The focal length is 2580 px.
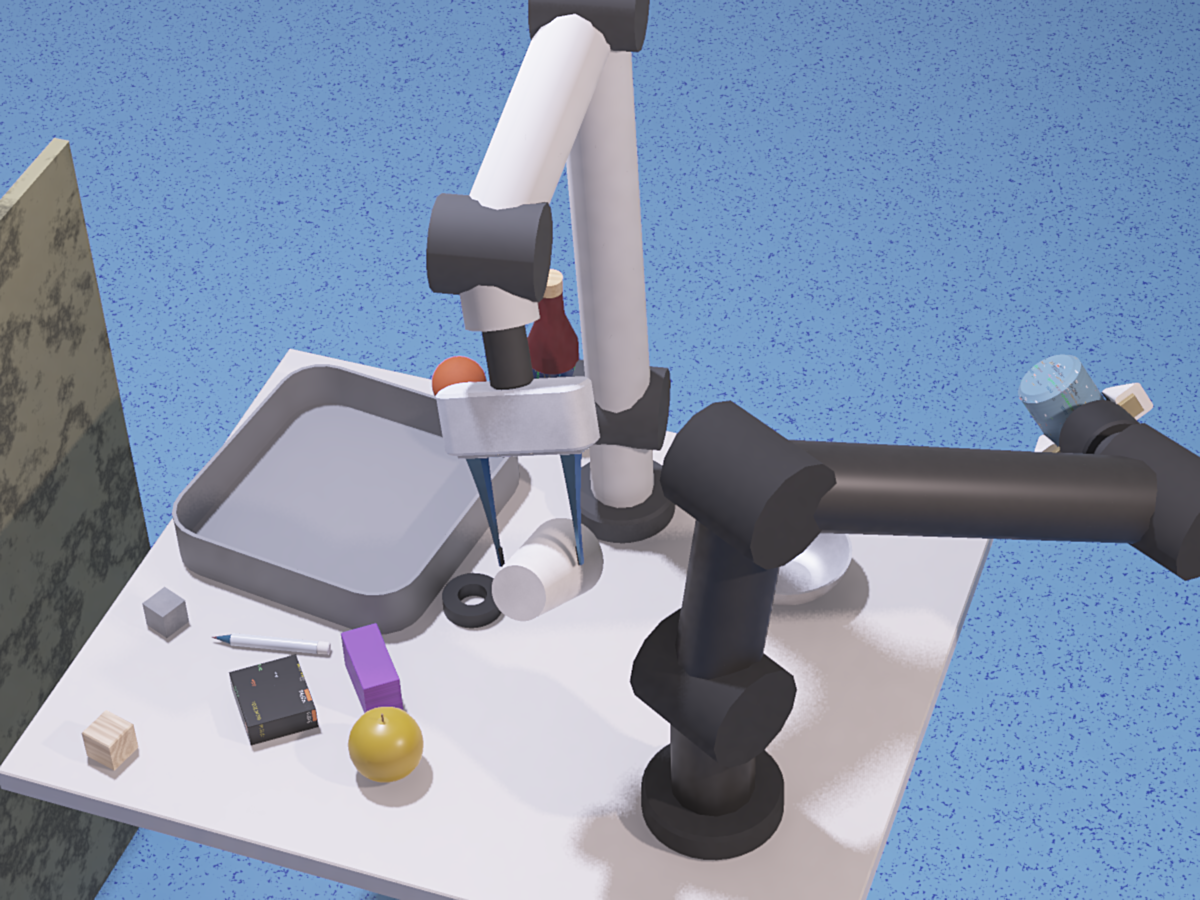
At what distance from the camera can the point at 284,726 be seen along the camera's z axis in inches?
105.32

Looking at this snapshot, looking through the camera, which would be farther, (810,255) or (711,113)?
(711,113)

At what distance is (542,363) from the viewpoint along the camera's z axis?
2920mm

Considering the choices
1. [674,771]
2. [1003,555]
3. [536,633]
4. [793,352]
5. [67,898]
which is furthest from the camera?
[793,352]

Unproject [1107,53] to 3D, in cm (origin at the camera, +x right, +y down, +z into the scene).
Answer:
(99.8, -78.0, 507.5)

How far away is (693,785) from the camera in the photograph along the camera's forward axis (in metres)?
2.523

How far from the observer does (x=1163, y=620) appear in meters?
3.931

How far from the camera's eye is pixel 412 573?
9.368 ft

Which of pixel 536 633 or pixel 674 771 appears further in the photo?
pixel 536 633

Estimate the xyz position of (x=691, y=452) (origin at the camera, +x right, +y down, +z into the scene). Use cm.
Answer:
(8.2, 0.2, 231.9)

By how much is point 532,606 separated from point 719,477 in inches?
8.67

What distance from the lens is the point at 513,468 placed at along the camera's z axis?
292.9 centimetres

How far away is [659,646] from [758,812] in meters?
0.217

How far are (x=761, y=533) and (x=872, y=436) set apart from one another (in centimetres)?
200.1

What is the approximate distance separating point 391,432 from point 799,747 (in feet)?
2.201

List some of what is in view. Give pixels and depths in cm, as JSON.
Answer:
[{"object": "bin", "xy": [338, 501], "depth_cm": 294.5}, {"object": "cup", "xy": [547, 571], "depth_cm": 237.6}]

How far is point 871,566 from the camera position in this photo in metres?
2.848

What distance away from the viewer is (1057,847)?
142.19 inches
